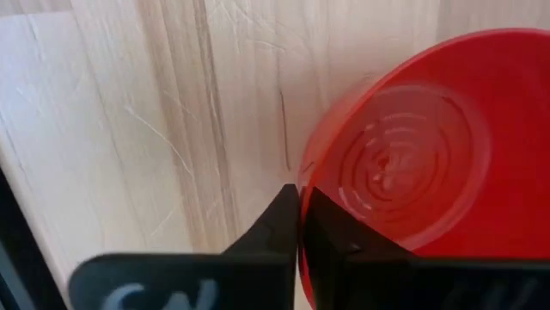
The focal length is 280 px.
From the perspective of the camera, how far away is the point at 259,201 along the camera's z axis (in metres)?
0.142

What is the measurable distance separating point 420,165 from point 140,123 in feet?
0.432

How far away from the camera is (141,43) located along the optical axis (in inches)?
4.37

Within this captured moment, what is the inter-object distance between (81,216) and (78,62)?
7.3 centimetres

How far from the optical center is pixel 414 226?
0.146 m

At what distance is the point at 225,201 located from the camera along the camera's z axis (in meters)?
0.140

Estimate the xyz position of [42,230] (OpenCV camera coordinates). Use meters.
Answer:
(-0.113, 0.036, 0.136)

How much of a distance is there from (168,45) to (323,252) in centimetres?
9.7

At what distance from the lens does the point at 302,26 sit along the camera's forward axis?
115mm

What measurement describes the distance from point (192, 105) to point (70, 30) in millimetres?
52

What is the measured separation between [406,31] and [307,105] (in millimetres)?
53

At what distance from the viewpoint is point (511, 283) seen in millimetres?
34

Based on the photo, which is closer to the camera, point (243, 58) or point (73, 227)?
point (243, 58)

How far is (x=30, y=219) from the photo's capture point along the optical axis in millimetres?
134

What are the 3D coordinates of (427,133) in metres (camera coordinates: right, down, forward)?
(0.072, -0.011, 0.129)

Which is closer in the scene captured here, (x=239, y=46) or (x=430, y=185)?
(x=239, y=46)

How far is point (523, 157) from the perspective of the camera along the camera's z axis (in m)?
0.123

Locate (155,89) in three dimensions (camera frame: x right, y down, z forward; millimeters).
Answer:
(-49, -28, 118)

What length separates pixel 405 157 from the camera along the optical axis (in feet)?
0.437

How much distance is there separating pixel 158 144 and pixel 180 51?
4.2 centimetres
